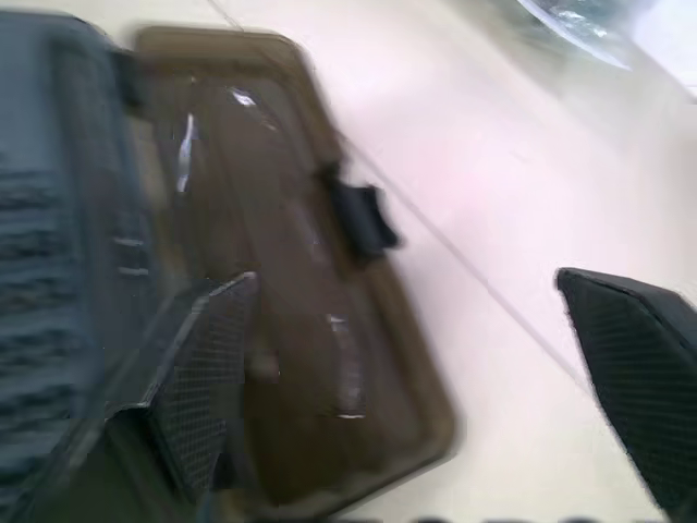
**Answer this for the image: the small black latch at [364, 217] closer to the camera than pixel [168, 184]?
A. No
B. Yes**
A

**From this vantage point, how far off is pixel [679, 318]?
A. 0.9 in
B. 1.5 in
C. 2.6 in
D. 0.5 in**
C

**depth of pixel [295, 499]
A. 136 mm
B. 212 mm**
A

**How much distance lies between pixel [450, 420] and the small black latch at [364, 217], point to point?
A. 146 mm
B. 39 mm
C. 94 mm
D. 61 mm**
C

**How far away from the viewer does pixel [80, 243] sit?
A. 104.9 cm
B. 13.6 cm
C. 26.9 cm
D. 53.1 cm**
B

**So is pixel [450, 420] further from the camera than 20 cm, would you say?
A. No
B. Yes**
A

